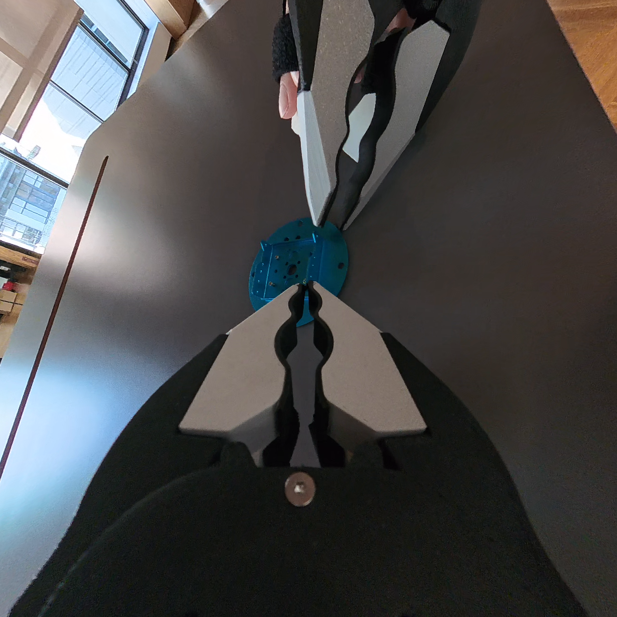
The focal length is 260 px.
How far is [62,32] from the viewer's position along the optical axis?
3135 mm

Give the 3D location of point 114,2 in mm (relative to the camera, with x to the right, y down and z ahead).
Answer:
(-3058, -4818, 4074)

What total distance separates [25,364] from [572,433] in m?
0.597

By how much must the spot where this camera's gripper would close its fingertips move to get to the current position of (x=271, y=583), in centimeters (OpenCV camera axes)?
(-0.5, 5.6, -11.3)

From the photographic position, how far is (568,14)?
133.9 cm

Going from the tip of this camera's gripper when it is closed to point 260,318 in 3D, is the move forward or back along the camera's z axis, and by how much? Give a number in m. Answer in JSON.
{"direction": "back", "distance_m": 0.049}

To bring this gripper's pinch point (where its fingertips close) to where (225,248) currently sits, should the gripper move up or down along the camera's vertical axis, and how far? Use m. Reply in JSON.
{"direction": "up", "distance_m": 0.038}

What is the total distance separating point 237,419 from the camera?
0.218 ft

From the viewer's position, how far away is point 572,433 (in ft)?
0.303

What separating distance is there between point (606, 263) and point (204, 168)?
0.328 m

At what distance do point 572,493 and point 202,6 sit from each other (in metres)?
6.803

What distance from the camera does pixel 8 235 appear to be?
8.708 ft

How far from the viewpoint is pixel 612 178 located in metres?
0.108

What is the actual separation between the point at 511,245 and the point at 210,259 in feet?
0.702

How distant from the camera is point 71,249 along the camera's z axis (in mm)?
437

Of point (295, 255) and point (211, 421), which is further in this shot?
point (295, 255)

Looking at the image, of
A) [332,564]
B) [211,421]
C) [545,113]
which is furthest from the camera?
[545,113]

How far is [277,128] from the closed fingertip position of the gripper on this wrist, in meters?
0.175

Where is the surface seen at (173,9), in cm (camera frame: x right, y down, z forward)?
(-222.3, -490.2, 424.9)

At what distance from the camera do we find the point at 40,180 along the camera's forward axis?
2931mm

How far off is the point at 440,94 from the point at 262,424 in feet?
0.583

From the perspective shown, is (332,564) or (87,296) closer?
(332,564)

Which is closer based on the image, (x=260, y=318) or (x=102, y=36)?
(x=260, y=318)

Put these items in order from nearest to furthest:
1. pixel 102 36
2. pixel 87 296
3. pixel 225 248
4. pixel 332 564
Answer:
pixel 332 564 < pixel 225 248 < pixel 87 296 < pixel 102 36

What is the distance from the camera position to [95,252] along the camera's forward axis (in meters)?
0.379

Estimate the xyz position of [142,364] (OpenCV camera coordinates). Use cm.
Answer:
(-15.3, 5.1, 23.7)

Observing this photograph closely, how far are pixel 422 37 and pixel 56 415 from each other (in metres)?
0.450
